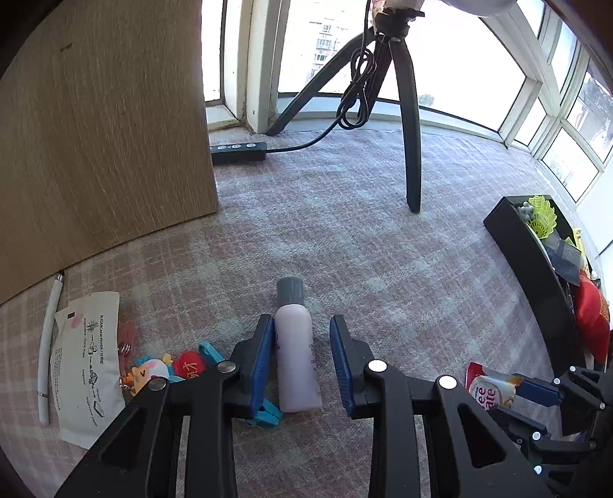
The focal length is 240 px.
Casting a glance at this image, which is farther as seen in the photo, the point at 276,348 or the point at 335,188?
the point at 335,188

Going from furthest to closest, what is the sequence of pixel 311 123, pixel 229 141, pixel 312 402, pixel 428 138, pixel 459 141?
pixel 459 141 → pixel 428 138 → pixel 311 123 → pixel 229 141 → pixel 312 402

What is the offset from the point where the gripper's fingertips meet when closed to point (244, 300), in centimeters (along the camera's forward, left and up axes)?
(0.1, 3.4, 1.1)

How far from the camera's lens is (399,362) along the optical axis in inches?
4.85

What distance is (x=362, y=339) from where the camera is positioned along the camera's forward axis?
0.421 ft

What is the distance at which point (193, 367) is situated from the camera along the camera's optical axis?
0.095 m

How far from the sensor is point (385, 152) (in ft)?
0.828

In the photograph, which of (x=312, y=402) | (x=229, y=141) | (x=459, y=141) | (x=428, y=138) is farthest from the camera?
(x=459, y=141)

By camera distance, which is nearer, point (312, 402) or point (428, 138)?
point (312, 402)

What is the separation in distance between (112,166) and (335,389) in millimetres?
182

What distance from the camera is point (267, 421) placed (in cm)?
8.6

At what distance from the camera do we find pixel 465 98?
37.4cm

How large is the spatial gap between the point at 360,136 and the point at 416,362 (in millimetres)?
259

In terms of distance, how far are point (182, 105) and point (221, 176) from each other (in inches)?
3.49

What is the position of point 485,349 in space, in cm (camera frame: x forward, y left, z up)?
(13.2, -14.2, -7.0)

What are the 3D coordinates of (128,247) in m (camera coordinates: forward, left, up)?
(0.136, 0.126, 0.008)

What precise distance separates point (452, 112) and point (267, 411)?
0.647m

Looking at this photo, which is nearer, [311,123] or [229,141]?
[229,141]

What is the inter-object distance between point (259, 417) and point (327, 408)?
38 mm

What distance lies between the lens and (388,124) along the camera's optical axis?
31.0 cm

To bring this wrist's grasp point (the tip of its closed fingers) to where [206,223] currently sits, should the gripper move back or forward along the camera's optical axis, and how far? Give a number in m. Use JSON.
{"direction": "forward", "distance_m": 0.026}

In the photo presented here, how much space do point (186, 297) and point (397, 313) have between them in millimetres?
131

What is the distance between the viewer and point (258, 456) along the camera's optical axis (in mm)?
86

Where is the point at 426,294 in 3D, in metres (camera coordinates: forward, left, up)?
(0.152, -0.088, -0.025)

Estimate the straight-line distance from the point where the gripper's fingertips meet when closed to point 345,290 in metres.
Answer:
0.034

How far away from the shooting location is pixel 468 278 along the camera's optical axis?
0.547 feet

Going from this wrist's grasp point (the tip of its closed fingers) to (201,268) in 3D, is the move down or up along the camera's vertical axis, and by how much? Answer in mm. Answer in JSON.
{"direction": "up", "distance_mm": 29}
